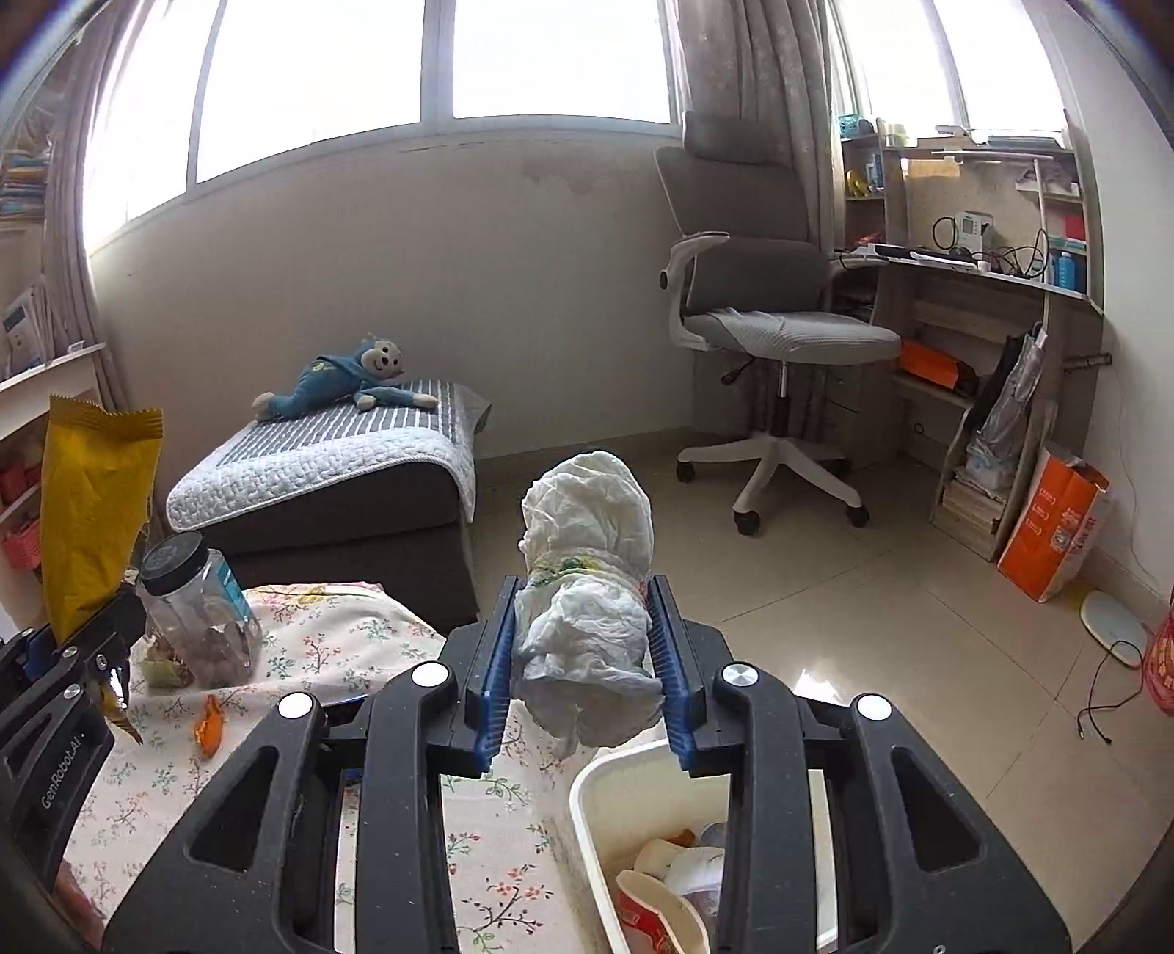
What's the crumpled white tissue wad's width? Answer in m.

0.030 m

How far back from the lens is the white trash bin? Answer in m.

0.286 m

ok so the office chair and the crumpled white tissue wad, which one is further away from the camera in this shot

the office chair

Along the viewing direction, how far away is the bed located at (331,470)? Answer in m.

0.593 m

